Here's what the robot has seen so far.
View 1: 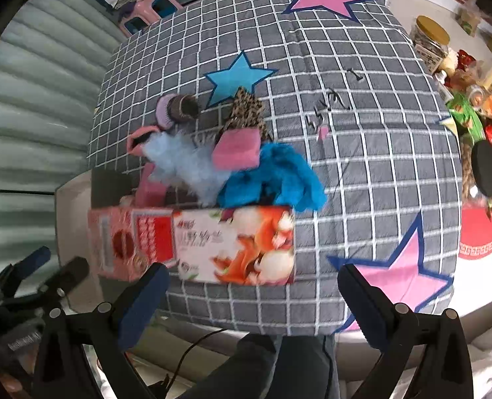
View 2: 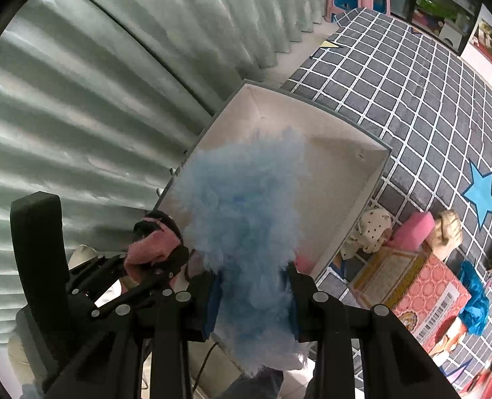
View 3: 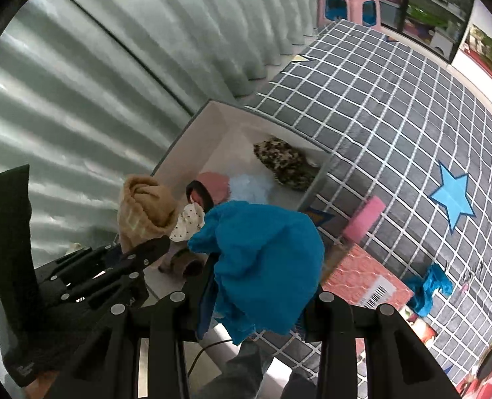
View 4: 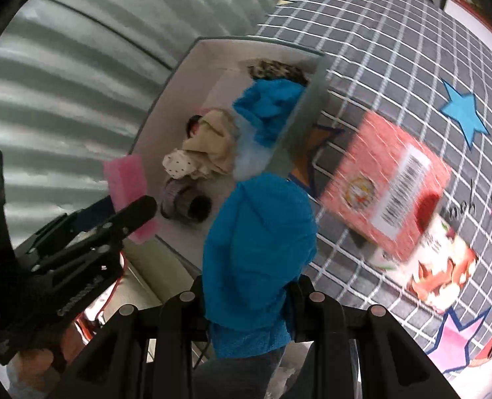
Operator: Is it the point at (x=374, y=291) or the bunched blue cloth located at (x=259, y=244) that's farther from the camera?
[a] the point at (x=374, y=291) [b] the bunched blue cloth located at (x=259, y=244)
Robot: [a]
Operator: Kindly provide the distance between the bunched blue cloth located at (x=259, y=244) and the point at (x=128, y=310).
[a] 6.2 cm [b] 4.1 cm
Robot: [a]
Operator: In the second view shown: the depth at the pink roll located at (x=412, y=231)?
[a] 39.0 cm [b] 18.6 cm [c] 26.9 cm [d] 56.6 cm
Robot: [b]
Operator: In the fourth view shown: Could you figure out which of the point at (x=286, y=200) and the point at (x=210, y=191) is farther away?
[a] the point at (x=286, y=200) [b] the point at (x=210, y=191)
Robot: [b]
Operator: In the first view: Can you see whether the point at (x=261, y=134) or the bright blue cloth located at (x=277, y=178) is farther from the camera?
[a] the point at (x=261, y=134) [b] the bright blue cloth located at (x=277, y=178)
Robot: [a]
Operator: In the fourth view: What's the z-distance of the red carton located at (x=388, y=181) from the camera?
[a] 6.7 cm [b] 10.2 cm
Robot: [b]
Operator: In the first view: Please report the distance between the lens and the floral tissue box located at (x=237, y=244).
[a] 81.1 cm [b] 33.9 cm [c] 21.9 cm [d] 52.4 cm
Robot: [c]
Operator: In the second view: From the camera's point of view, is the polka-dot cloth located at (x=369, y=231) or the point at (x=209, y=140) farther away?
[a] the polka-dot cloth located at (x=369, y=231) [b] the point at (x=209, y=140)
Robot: [b]
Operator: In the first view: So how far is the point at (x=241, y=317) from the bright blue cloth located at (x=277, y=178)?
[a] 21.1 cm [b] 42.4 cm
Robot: [a]
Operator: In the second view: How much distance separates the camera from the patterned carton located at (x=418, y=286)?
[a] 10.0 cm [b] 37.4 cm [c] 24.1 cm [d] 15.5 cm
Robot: [a]
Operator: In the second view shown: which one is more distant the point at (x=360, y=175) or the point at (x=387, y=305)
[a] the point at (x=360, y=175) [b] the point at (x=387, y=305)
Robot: [a]
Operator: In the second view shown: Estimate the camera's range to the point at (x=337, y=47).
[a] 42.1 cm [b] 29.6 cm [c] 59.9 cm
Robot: [b]
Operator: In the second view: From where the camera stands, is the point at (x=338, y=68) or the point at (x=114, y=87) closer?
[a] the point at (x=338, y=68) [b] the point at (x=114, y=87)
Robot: [a]
